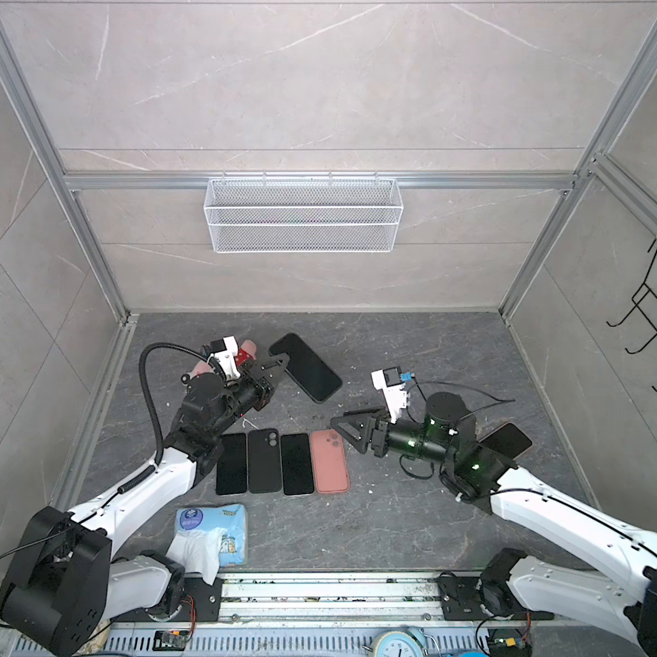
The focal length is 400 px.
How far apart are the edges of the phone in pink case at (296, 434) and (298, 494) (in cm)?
13.8
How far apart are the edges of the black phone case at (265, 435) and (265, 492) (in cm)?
13.4
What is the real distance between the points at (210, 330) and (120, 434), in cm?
37.4
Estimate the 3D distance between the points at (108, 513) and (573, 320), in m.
1.071
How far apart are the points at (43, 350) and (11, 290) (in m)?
0.166
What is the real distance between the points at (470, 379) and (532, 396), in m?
0.157
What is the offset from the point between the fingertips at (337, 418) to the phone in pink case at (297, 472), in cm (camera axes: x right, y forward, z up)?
-7.2, 17.3, -15.2
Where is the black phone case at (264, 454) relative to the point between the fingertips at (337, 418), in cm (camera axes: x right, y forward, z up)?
-14.7, 19.4, -11.7
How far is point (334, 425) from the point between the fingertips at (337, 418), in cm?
3.5
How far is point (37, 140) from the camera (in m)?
0.848
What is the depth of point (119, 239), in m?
1.078
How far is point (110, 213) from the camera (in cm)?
102.0
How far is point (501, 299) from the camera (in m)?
1.255
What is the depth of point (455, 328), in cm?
120.0
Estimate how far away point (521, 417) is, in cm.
100.9
